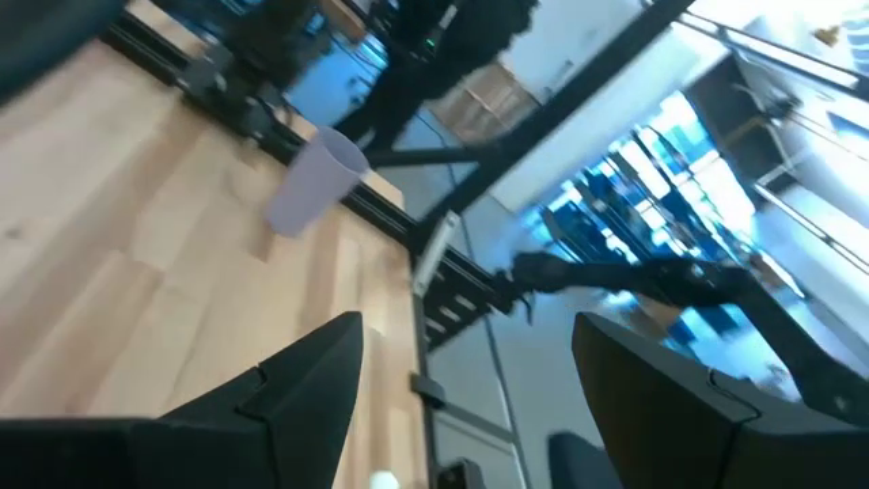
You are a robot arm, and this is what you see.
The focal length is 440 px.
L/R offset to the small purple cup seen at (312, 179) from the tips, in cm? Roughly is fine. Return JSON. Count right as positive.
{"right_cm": -16}
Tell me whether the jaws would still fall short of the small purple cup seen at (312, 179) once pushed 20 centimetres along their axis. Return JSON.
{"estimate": true}
